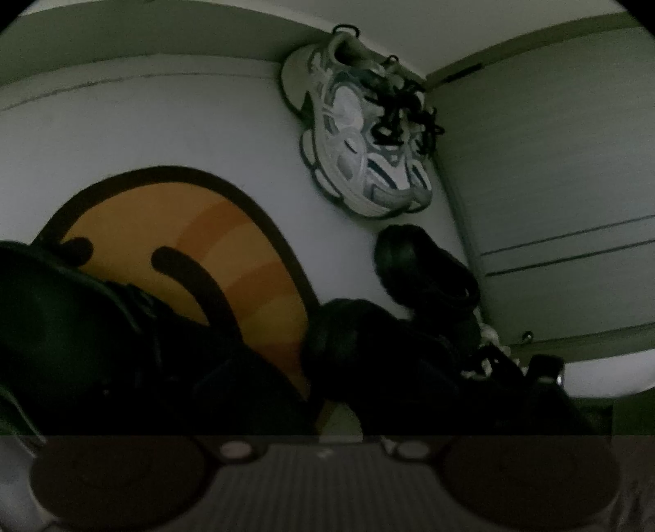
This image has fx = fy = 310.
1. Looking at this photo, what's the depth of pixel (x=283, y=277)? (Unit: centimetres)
28.1 centimetres
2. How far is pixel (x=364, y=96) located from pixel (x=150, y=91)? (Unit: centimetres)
21.4 centimetres
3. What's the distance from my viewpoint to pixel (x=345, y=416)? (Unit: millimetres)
301 millimetres
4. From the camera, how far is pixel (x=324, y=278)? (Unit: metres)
0.326 metres
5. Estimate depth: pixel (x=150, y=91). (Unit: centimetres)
21.6 centimetres
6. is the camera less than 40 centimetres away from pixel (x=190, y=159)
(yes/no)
yes
